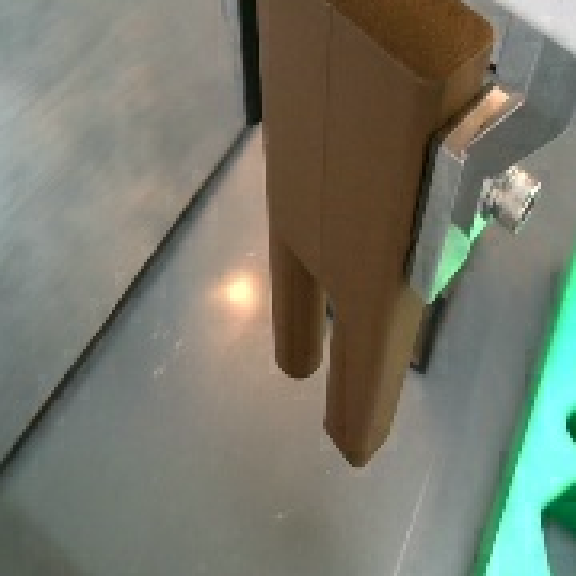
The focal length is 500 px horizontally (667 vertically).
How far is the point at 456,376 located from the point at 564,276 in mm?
105

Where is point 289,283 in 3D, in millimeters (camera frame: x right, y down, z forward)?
(1, -2, 202)

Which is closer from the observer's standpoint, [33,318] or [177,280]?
[33,318]

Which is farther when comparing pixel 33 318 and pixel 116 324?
pixel 116 324

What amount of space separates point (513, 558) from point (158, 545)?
213mm

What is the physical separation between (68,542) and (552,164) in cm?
45.9

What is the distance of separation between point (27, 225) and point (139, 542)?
0.607 feet

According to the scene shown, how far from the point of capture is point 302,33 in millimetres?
123

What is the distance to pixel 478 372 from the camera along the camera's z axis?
0.37 metres

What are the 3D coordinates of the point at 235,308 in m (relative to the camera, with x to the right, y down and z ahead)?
(-0.042, 0.012, 0.402)

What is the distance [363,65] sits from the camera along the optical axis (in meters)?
0.11

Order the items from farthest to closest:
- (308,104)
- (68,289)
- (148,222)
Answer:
1. (148,222)
2. (68,289)
3. (308,104)

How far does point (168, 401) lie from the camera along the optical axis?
0.37 meters

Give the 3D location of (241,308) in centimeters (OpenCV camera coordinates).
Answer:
(-3.6, 1.2, 40.2)

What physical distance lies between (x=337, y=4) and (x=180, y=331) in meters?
0.31

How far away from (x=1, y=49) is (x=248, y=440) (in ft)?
0.90

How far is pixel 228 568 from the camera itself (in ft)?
1.04

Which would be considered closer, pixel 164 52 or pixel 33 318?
pixel 33 318

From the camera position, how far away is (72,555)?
0.33 metres

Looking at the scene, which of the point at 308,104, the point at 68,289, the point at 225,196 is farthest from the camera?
the point at 225,196

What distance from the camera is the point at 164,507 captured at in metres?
0.34

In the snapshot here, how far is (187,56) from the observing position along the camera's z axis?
450 millimetres

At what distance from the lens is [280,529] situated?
1.067 ft
